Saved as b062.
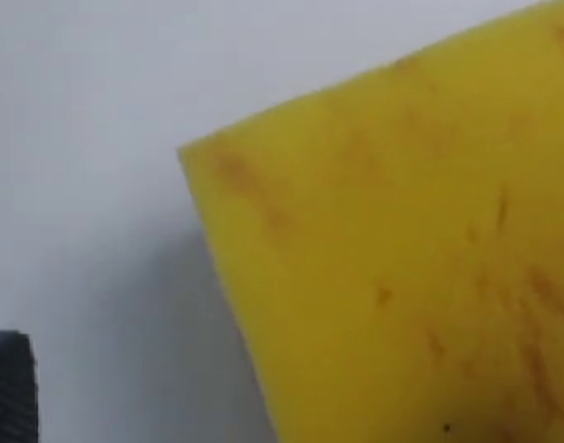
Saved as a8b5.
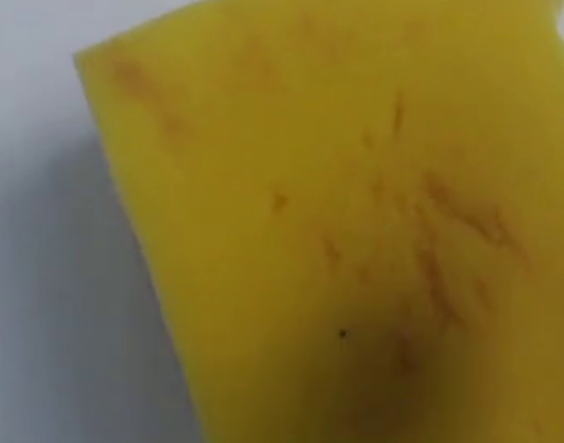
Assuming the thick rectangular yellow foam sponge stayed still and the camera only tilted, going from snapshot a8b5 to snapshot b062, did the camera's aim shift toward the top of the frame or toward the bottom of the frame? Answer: toward the top of the frame
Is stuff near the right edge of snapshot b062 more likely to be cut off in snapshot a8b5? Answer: no
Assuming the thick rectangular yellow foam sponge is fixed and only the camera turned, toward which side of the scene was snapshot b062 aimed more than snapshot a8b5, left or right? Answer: left
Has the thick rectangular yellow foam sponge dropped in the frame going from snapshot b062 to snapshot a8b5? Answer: no
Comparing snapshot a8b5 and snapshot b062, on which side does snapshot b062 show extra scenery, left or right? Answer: left
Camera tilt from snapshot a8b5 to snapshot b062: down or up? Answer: up
